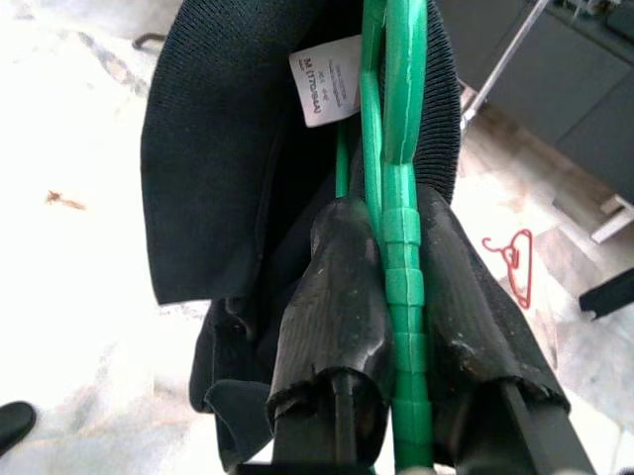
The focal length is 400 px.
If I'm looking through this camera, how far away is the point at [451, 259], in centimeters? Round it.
6 cm.

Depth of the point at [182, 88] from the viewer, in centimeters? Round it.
12 cm.

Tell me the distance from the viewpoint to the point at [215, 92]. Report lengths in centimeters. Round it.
13 cm.

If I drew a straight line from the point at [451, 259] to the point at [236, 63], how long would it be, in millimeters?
90 mm.

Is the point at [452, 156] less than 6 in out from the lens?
Yes.

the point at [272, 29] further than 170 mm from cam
No.

